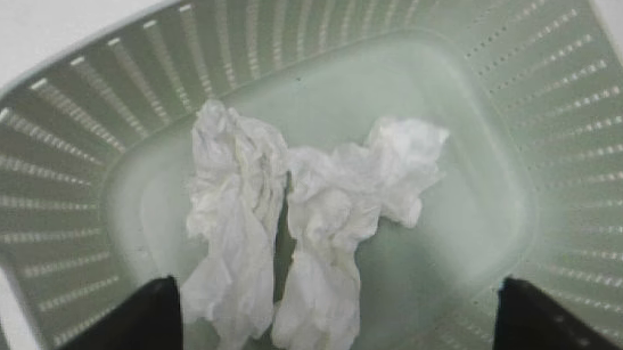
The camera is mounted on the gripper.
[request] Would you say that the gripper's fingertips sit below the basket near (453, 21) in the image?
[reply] Yes.
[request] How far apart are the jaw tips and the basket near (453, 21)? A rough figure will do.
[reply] The fingertips are 197 mm from the basket near (453, 21).
